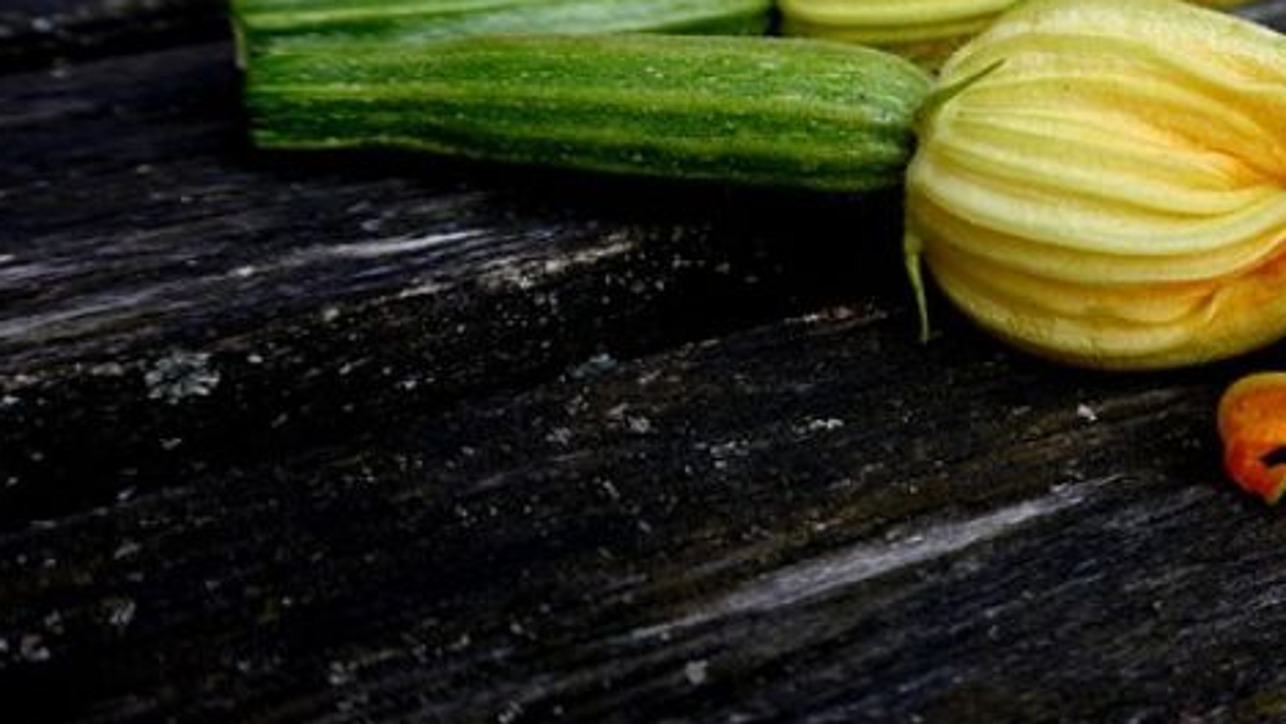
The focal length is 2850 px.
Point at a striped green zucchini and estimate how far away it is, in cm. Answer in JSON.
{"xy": [604, 102], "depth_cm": 43.1}
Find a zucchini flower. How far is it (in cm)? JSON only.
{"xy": [1268, 237], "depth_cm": 40.0}
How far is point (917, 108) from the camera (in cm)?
42.3
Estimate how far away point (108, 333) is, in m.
0.401
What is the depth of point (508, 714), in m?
0.354
